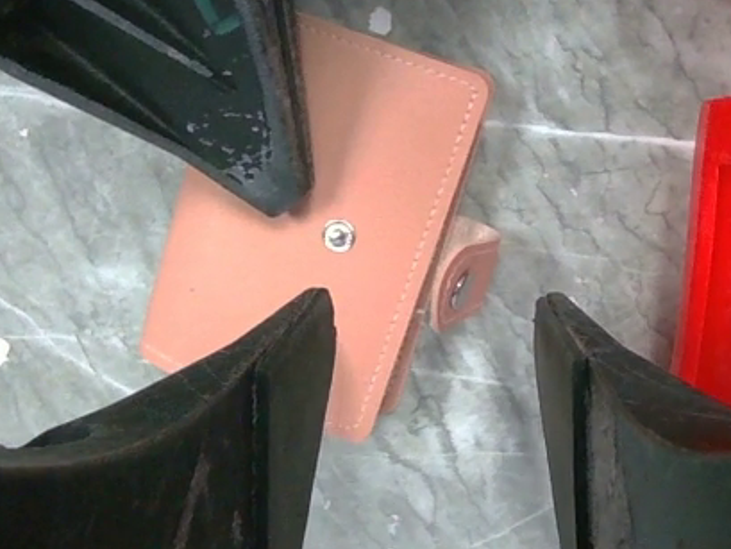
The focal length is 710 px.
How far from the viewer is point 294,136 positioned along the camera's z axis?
0.169m

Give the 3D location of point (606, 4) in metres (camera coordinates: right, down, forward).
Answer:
(0.066, -0.074, 0.182)

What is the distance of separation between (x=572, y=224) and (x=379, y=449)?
0.090 m

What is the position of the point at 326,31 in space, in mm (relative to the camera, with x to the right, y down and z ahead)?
(-10, -62, 179)

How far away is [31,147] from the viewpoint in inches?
8.91

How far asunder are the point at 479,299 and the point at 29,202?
142 mm

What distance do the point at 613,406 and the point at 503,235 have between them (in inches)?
4.84

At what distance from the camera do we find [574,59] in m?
0.187

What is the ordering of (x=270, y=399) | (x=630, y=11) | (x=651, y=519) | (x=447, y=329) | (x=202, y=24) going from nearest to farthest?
(x=651, y=519) < (x=270, y=399) < (x=202, y=24) < (x=630, y=11) < (x=447, y=329)

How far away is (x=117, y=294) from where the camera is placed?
229mm

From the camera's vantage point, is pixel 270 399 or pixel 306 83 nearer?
pixel 270 399

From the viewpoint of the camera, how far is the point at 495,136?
195 mm

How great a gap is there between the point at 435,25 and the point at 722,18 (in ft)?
0.262

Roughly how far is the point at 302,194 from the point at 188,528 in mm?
114

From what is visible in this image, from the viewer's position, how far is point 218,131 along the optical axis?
0.168m

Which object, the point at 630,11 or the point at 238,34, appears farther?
the point at 630,11

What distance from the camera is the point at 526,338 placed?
204 mm

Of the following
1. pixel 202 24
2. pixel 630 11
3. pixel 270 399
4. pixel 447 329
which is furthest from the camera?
pixel 447 329

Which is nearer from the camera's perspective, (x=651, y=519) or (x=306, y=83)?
(x=651, y=519)

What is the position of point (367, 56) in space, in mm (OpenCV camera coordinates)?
(0, -56, 178)

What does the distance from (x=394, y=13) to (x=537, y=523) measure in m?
0.157

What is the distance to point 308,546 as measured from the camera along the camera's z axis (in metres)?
0.231

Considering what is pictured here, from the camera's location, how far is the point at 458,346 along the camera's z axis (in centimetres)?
20.9
